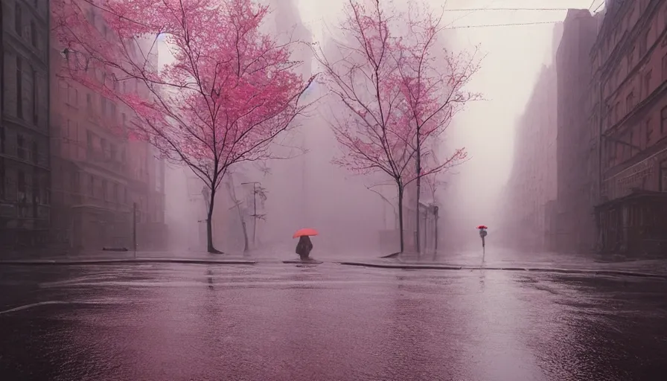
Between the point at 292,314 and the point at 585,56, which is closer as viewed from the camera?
the point at 292,314

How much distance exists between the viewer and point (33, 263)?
15344 millimetres

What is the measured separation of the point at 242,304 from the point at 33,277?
6338mm

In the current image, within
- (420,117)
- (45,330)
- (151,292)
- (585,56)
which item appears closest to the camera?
(45,330)

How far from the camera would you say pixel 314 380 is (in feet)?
13.1

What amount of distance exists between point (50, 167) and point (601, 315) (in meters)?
29.0

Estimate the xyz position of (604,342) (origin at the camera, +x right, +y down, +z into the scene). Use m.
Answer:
(2.81, 1.58, 5.25)

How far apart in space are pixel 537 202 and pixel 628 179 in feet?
151

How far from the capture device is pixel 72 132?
103ft

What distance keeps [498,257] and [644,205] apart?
755 centimetres

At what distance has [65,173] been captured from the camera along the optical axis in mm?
30203

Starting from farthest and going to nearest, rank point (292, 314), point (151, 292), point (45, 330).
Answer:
1. point (151, 292)
2. point (292, 314)
3. point (45, 330)

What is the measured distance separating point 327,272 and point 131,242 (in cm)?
2977

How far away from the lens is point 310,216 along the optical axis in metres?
59.4

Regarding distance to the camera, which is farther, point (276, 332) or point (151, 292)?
point (151, 292)

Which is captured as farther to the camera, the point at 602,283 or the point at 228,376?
the point at 602,283

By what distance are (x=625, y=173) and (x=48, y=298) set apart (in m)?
30.5

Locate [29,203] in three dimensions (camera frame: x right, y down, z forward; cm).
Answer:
(-1531, 66, 2552)

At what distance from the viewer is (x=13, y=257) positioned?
1845 centimetres

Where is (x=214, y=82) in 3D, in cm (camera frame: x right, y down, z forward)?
(-490, -444, 2078)

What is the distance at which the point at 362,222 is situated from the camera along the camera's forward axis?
5788 centimetres

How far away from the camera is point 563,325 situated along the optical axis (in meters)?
6.11

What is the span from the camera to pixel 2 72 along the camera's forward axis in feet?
77.2
